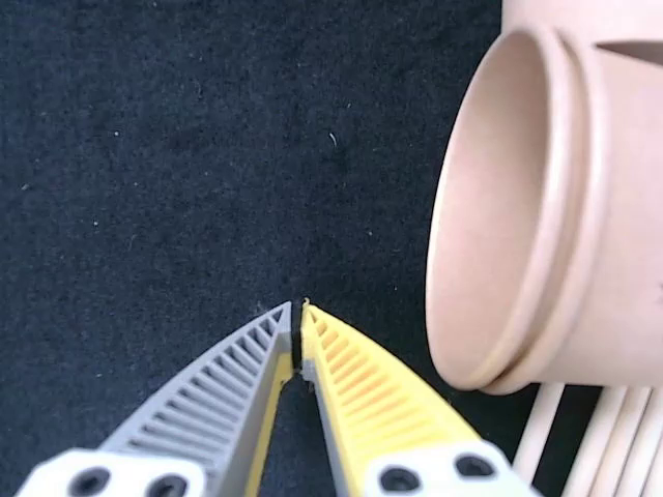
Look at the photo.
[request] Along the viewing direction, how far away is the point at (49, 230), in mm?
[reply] ~139 millimetres
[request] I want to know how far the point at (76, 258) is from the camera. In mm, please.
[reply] ~138 millimetres
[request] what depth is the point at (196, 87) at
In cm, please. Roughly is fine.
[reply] ~14 centimetres
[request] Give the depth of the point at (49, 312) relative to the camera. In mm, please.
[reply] ~137 millimetres
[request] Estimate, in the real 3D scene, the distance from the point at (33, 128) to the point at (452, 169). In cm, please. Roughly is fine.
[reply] ~13 centimetres
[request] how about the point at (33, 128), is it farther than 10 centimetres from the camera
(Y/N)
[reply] Y
